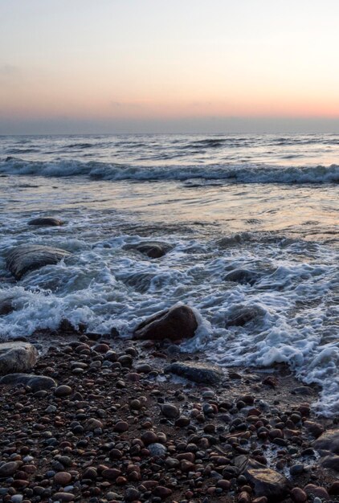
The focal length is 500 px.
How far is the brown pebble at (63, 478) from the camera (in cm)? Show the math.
Endpoints: (53, 479), (71, 479)
True span: about 10.9 cm
Span in pixels = 71 - 53 = 18 px
Distance from the camera = focal length * true span / span in pixels = 500 * 10.9 / 18 = 302.8 cm
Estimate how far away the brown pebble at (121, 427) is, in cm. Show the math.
Endpoints: (113, 427), (128, 427)
True span: about 10.7 cm
Span in pixels = 128 - 113 = 15 px
Distance from the camera = focal length * true span / span in pixels = 500 * 10.7 / 15 = 356.7 cm
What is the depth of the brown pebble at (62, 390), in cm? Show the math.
Endpoints: (54, 393), (72, 390)
True span: about 15.4 cm
Span in pixels = sqrt((72 - 54)^2 + (393 - 390)^2) = 18 px
Distance from the camera = focal length * true span / span in pixels = 500 * 15.4 / 18 = 427.8 cm
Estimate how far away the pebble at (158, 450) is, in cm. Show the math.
Endpoints: (147, 449), (166, 449)
True span: about 12.2 cm
Span in pixels = 166 - 147 = 19 px
Distance from the camera = focal length * true span / span in pixels = 500 * 12.2 / 19 = 321.1 cm
